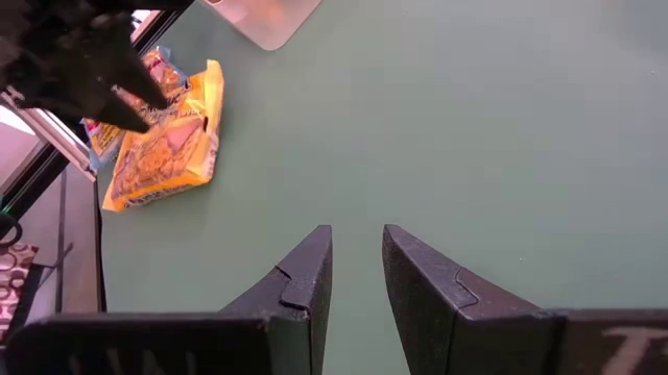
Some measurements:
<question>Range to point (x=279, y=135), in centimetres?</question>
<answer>Depth: 27.3 centimetres.</answer>
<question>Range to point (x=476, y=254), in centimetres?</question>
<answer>Depth: 16.2 centimetres.</answer>
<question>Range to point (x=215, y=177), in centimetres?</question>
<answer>Depth: 29.6 centimetres.</answer>
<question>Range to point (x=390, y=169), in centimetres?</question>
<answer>Depth: 20.6 centimetres.</answer>
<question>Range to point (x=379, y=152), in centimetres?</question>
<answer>Depth: 21.5 centimetres.</answer>
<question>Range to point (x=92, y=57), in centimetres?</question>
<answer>Depth: 26.7 centimetres.</answer>
